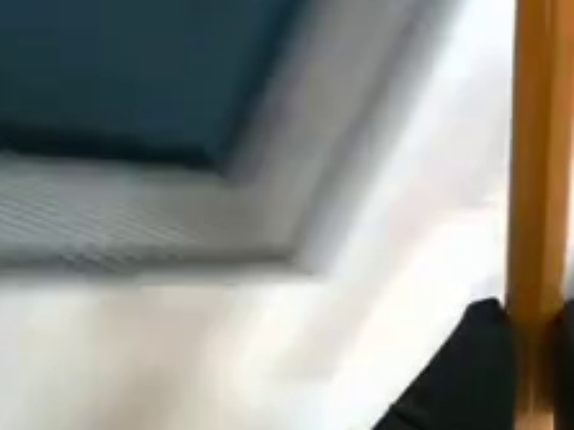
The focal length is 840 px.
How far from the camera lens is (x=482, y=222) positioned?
0.369 meters

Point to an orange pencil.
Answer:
(541, 32)

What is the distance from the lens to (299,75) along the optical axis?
0.882ft

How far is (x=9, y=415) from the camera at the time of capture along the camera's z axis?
305 mm

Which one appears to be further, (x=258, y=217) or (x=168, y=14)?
(x=258, y=217)

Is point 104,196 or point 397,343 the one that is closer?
point 104,196

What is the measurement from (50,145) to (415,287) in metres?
0.185

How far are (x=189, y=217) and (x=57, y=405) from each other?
0.085m

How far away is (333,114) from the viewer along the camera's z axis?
0.286 meters

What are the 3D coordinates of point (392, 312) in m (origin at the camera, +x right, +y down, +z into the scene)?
(0.049, 0.044, 0.379)

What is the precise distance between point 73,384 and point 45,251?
0.065 m

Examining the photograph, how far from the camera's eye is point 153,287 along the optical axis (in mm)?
297

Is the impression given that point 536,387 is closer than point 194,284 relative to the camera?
Yes

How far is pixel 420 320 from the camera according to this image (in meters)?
0.395

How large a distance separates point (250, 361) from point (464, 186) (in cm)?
11.3

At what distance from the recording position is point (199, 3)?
23.7 cm

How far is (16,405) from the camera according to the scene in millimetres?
302

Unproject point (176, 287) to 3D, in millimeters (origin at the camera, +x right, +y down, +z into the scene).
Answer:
(-36, 25, 303)
